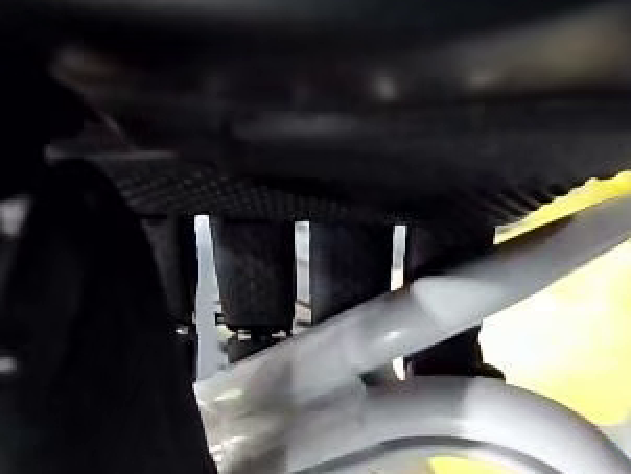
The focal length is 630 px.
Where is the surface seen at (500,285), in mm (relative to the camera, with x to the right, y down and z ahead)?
(28, 7, 94)

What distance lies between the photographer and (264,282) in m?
0.103

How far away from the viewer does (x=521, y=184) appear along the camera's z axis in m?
0.066

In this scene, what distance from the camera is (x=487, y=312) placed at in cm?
9.5

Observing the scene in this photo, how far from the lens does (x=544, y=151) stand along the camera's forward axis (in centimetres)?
6.0

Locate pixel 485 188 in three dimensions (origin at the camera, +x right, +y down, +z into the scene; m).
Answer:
(0.018, -0.005, 0.067)

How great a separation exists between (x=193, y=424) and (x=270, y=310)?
1.65 inches

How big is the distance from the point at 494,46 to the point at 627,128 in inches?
0.71

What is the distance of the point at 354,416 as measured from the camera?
91mm

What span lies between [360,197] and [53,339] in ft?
0.111

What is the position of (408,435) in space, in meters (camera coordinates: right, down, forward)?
(0.014, 0.030, 0.091)

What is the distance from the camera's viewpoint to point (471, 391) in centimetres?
9.2

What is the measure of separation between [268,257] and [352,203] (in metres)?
0.032

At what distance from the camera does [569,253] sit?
0.306 feet

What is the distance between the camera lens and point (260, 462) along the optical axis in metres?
0.090

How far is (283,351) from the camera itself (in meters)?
0.097

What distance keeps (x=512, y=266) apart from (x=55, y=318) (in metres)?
0.067
